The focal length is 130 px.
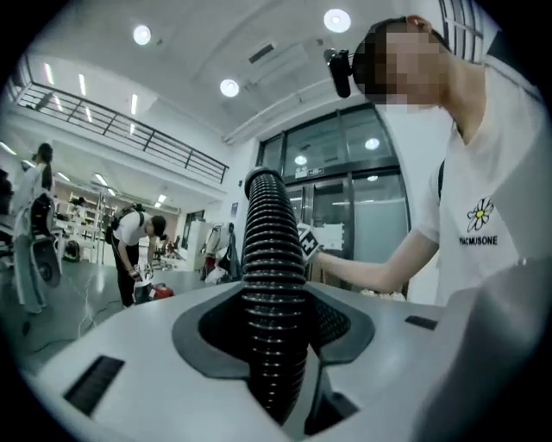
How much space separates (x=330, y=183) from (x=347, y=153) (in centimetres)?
83.2

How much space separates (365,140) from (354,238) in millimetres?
2156

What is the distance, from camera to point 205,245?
3571 mm

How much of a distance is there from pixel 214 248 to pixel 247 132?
3.85 meters

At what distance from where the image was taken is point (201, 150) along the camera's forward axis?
3.75m

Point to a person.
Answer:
[129, 228]

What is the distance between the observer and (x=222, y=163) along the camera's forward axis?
4.33m

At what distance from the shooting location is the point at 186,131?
10.810 ft

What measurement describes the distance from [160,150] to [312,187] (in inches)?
165.74

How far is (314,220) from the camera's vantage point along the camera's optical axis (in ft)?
8.30

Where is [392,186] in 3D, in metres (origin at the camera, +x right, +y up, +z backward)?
(2.051, 0.560, -1.802)

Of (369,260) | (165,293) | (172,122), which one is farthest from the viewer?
(172,122)

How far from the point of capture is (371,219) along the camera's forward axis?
1.93 m

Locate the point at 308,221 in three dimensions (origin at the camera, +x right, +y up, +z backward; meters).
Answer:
(0.681, -0.052, -2.597)

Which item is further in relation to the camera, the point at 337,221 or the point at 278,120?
the point at 278,120

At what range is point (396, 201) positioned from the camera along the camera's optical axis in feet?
5.64

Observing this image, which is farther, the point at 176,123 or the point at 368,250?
the point at 176,123

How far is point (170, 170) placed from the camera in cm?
283.1
